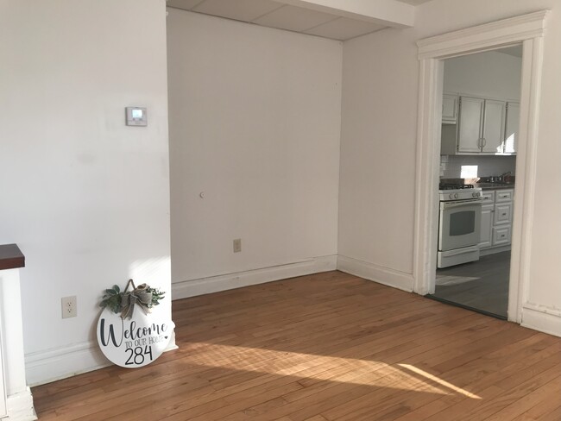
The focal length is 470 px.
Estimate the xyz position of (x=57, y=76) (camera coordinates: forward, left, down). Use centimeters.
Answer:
(246, 117, -70)

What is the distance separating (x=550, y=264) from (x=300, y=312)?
1794 mm

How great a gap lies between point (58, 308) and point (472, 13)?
3.48 metres

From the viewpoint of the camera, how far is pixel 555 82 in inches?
121

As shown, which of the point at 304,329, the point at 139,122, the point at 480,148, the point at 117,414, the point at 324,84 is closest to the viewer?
the point at 117,414

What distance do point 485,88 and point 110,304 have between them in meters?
5.11

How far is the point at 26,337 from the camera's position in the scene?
2498 mm

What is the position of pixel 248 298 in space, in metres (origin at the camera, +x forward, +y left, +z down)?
(3.99, 0.28, 0.75)

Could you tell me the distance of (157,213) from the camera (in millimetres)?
2838

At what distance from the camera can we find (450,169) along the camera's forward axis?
6.11 metres

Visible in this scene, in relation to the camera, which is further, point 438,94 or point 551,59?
point 438,94

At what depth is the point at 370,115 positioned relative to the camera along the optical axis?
14.7 ft

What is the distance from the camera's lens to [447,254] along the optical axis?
5.01m

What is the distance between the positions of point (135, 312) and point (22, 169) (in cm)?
99

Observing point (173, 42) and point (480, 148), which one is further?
point (480, 148)

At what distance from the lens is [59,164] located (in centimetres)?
251

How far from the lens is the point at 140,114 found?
271 cm

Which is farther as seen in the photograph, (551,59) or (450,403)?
(551,59)

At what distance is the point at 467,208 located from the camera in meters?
5.12

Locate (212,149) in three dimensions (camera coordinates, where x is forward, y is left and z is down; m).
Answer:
(4.03, 0.58, -0.52)

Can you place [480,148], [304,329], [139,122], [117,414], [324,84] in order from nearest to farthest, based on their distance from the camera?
[117,414] < [139,122] < [304,329] < [324,84] < [480,148]

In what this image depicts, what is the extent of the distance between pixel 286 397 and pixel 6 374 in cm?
133

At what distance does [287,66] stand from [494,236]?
3274 millimetres
